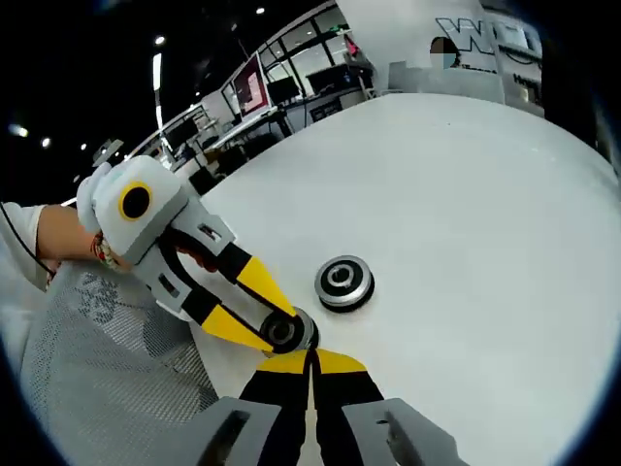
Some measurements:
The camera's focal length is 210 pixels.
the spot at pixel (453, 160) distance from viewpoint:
9 in
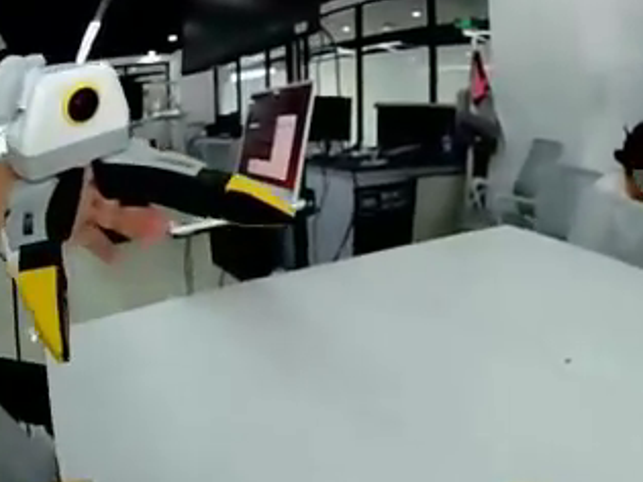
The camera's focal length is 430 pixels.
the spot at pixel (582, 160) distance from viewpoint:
79 in
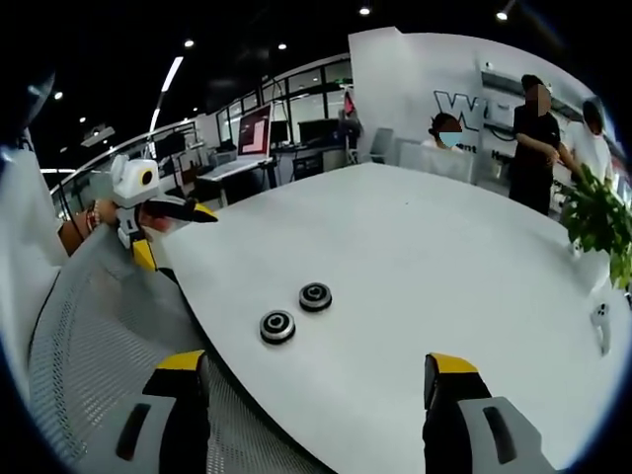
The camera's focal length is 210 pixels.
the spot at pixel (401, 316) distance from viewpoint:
10 in
